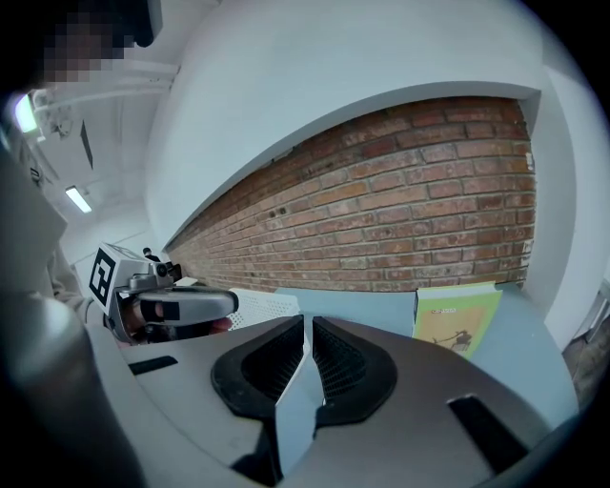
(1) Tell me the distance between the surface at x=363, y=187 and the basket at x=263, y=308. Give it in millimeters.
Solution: It's about 558 mm.
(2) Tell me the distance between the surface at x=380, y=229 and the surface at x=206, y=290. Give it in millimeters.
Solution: It's about 542 mm.
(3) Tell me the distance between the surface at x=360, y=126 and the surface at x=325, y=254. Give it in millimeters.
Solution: It's about 535 mm.
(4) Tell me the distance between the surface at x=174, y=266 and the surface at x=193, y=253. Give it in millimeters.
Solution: It's about 1123 mm.
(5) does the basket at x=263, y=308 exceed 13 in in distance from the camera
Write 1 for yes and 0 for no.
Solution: 1
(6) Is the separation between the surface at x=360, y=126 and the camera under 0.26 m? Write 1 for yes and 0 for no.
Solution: 0
